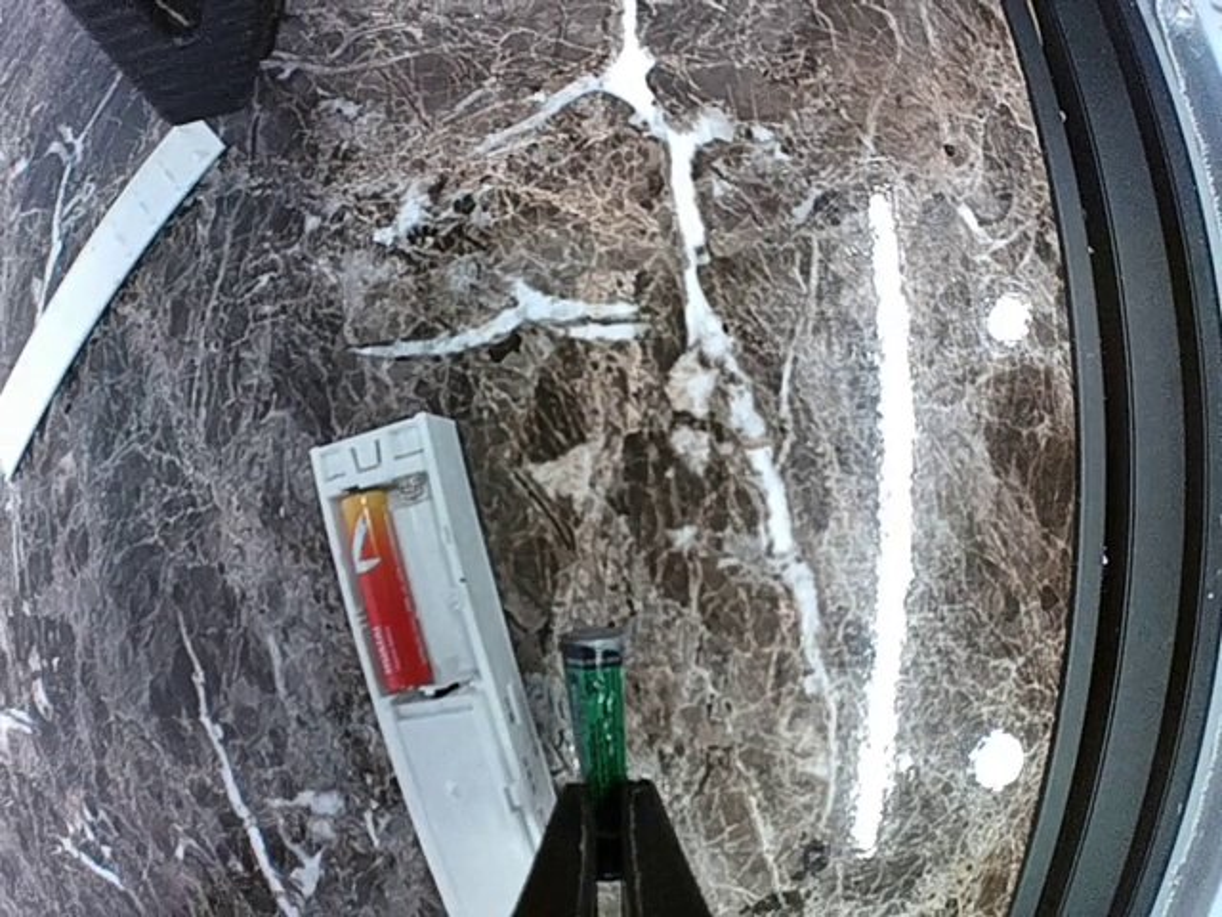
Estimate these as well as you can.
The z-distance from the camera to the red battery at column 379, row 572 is 132 millimeters.
